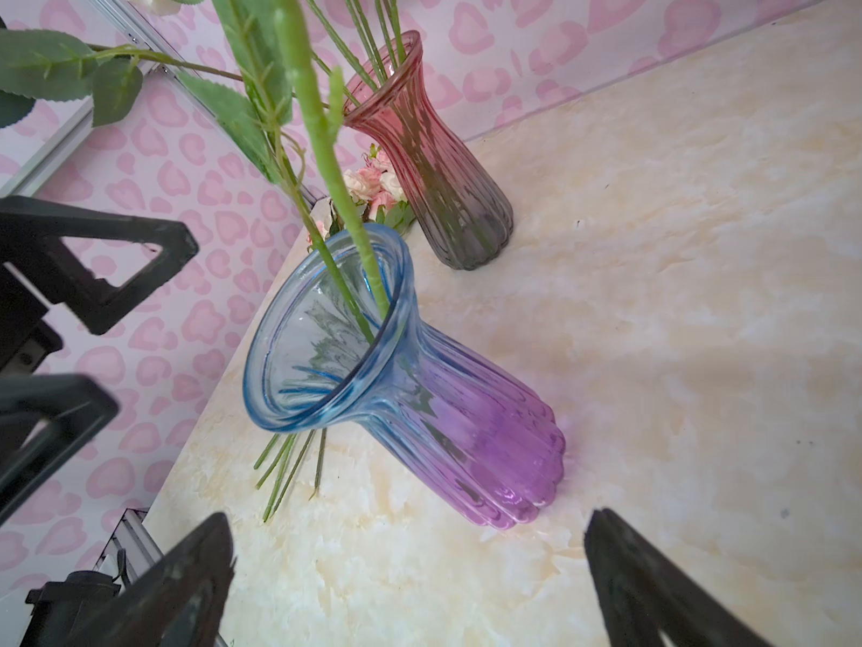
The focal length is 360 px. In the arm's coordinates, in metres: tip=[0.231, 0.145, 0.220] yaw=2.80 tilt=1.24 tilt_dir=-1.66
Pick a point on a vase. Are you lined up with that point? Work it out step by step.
Vase: at (463, 423)
Going straight down, the gripper lands at: (602, 594)
Gap right in the picture ≈ -0.020 m
Gap up in the picture ≈ 0.066 m
Picture right, in the arm's axes = (cos(yaw), sin(yaw)) = (cos(2.80), sin(2.80)) = (-0.942, 0.335)
Picture up, in the arm's axes = (-sin(yaw), cos(yaw)) = (-0.335, -0.942)
Move = gap right · picture right + gap up · picture up = -0.020 · (-0.942, 0.335) + 0.066 · (-0.335, -0.942) = (-0.003, -0.069) m
Goal = tip + move = (0.231, 0.145) + (-0.003, -0.069) = (0.228, 0.076) m
Length of the move = √((-0.003)² + (-0.069)²) = 0.069 m
Lined up (within 0.02 m)? 0.069 ≥ 0.02, so no
